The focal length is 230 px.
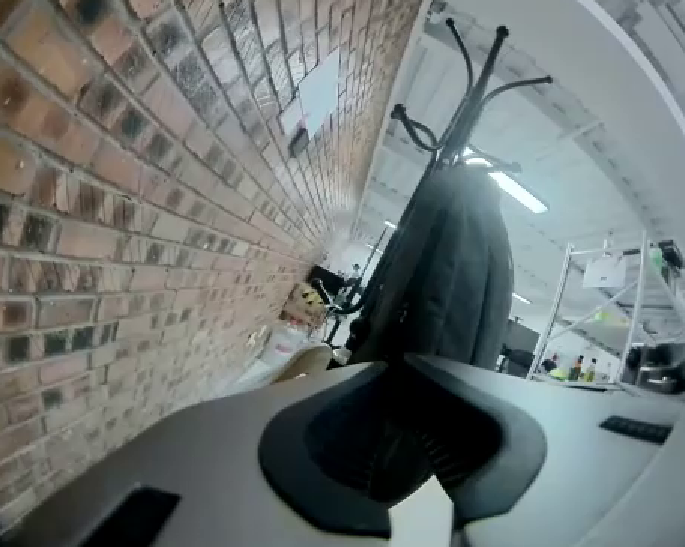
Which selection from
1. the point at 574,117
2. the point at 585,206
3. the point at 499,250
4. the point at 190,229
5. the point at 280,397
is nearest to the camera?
the point at 280,397

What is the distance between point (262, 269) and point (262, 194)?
48.0 centimetres

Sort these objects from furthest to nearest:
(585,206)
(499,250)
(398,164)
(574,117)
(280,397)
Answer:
(398,164), (585,206), (574,117), (499,250), (280,397)

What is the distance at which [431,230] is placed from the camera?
0.617 feet

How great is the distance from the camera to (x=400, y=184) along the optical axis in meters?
3.347

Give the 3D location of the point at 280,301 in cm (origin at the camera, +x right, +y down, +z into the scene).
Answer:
(-52.3, 23.4, 193.0)

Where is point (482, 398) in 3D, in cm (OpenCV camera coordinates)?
(4.5, 4.4, 6.3)

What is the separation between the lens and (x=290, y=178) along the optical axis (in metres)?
0.850

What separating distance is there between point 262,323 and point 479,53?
98.23 inches

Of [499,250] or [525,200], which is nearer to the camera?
[499,250]

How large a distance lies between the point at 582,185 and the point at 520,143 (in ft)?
2.606

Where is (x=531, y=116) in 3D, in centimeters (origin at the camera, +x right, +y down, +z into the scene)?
(143.0, -124.4, 113.2)

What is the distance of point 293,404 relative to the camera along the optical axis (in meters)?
0.076

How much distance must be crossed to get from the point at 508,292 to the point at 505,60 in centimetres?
185.3

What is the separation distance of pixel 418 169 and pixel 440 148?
273.3 centimetres

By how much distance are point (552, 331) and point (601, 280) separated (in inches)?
18.02

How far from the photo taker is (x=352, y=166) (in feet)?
5.581

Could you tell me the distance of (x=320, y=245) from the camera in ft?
7.681

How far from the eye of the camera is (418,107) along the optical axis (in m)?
1.790

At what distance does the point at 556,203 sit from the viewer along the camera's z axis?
5.768ft

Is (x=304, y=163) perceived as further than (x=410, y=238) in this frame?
Yes

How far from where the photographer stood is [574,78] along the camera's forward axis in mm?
643

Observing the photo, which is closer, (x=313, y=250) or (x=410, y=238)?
(x=410, y=238)
